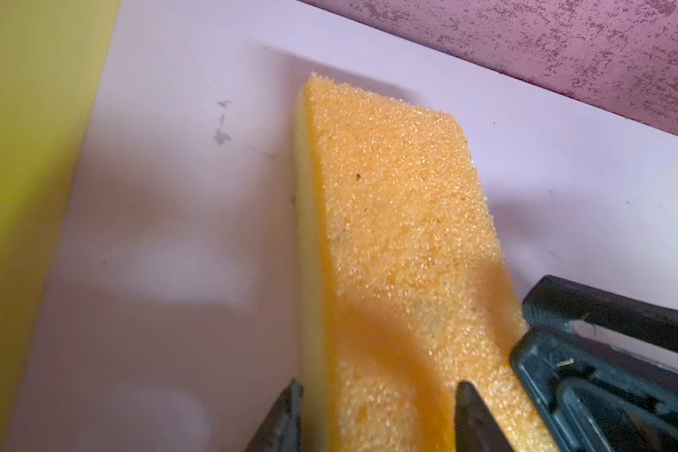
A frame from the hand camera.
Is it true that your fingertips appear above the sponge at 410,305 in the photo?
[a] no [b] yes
[a]
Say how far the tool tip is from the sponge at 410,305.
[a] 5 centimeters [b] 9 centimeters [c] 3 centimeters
[c]
